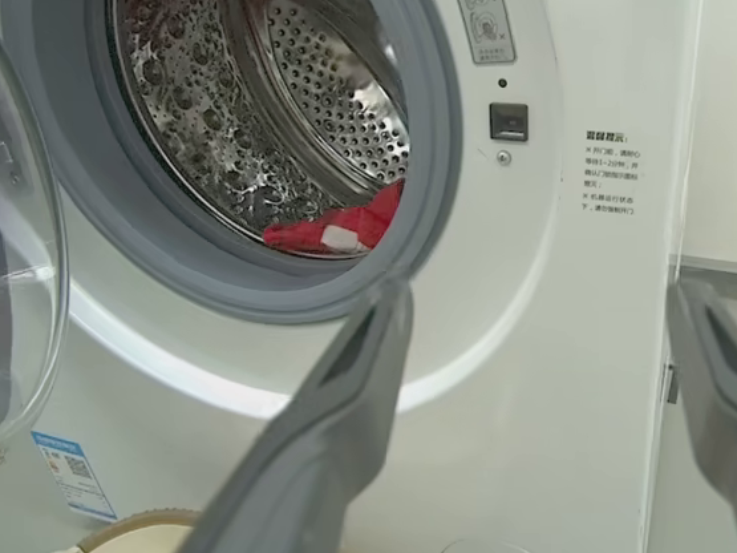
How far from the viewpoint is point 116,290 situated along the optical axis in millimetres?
553

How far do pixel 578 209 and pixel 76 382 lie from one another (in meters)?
0.453

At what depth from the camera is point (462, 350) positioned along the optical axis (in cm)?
43.0

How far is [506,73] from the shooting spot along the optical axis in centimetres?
33.5

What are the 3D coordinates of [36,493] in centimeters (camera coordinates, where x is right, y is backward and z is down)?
(-36.1, -80.7, 24.1)

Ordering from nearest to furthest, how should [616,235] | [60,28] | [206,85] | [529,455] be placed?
[616,235], [529,455], [60,28], [206,85]

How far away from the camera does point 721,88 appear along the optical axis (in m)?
0.786

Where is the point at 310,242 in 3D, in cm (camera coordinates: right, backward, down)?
(-4.4, -54.6, -2.8)

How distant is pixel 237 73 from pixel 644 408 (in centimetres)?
59.9

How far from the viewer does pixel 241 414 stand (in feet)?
1.744

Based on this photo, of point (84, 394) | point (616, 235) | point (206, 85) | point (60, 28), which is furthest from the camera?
point (206, 85)

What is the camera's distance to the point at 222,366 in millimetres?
542

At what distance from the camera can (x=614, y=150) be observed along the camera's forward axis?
1.017 feet

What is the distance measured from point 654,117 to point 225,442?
1.369ft

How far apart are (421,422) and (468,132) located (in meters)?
0.206

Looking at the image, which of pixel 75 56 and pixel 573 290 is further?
pixel 75 56

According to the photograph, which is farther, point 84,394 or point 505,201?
point 84,394

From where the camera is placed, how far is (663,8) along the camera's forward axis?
27.2 cm

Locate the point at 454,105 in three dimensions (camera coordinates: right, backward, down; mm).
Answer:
(47, -357, -94)

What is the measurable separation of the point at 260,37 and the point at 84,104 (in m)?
0.340

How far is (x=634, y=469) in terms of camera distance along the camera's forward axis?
1.322ft

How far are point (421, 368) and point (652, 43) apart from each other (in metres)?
0.259

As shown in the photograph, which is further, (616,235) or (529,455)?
(529,455)
